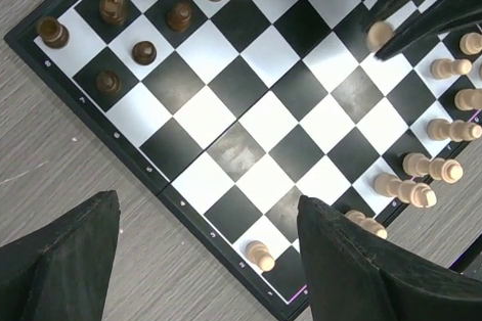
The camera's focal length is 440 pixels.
(1) State the lateral offset of the board at column 262, row 122 with respect to the gripper tips.
A: 4 cm right
B: 4 cm left
Solution: A
(2) Distance from the jaw tips to the board at column 262, row 122 along the approach axis?
A: 13 cm
B: 29 cm
Solution: A
